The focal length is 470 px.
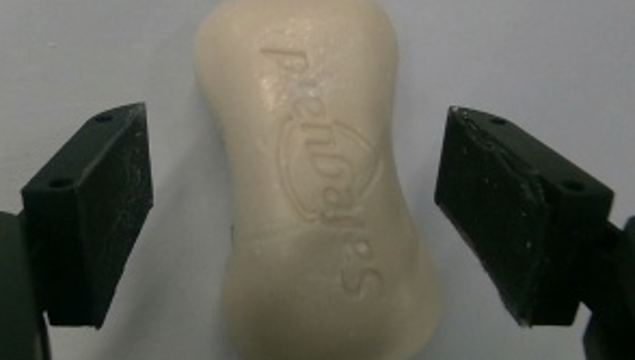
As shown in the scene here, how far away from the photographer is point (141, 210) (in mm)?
96

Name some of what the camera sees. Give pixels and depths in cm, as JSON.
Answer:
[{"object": "soap", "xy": [318, 182], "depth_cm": 10.4}]

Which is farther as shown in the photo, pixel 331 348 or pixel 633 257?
pixel 331 348

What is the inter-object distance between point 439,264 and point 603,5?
9.5 centimetres

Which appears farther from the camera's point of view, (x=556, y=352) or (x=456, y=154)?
(x=556, y=352)

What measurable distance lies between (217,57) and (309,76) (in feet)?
0.074

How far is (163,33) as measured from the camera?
0.126 m

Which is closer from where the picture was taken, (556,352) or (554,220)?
(554,220)

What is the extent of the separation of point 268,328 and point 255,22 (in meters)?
0.069

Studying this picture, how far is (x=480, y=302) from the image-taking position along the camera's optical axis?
0.139 meters

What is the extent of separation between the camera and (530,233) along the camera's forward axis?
0.266 ft

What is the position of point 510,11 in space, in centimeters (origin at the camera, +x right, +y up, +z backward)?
(5.7, 5.1, -14.4)

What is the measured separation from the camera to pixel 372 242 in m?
0.105

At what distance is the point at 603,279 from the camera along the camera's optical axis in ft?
0.250

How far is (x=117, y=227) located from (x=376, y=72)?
0.067 m

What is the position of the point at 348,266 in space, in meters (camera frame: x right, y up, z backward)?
(0.006, -0.018, -0.104)

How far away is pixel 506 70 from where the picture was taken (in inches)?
5.63

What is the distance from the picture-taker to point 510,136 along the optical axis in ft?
0.300
